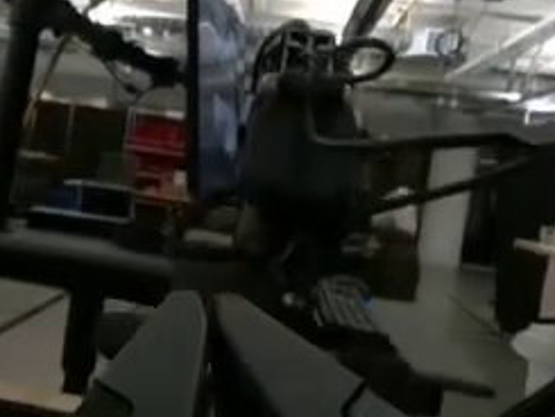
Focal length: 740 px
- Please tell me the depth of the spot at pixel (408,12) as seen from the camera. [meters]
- roughly 5.35 metres
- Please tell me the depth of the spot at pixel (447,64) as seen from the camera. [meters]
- roughly 5.43 metres
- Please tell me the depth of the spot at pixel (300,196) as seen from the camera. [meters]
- roughly 0.42 metres
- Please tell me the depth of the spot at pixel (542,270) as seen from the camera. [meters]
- roughly 4.62 metres
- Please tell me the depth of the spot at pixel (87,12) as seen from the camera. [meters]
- roughly 1.14 metres
